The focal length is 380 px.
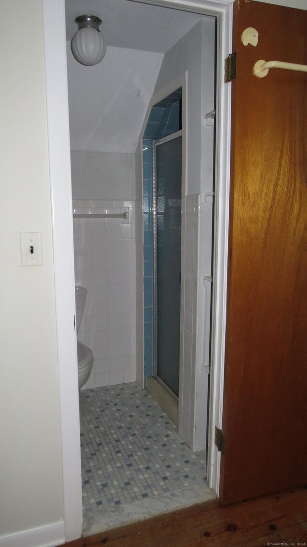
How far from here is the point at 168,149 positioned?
2.43 m

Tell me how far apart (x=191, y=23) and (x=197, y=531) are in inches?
91.9

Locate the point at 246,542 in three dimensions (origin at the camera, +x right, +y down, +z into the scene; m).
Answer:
(0.37, 1.08, 1.54)

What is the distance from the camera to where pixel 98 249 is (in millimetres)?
2746

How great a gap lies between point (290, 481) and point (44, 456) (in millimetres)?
1161

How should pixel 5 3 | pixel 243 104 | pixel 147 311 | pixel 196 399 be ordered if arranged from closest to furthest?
pixel 5 3 < pixel 243 104 < pixel 196 399 < pixel 147 311

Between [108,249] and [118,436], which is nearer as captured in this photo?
[118,436]

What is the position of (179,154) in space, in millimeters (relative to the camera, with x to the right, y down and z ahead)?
(155, -705, 2268)

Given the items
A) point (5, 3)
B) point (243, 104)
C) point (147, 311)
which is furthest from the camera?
point (147, 311)

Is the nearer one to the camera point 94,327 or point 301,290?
point 301,290

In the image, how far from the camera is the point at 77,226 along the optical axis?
2.67 metres

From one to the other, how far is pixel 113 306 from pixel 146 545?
159 centimetres

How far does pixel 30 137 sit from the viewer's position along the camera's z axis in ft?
4.23

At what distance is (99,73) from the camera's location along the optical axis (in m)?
2.24

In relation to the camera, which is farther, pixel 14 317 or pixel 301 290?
pixel 301 290

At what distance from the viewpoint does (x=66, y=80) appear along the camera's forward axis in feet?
4.28

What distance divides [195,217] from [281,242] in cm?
51

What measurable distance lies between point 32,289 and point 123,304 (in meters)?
1.54

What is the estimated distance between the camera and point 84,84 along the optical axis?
2260 mm

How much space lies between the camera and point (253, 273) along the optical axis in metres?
1.57

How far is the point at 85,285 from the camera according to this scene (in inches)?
109

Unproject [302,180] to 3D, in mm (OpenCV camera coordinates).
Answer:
(614, -380, 1573)

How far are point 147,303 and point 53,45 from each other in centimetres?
180
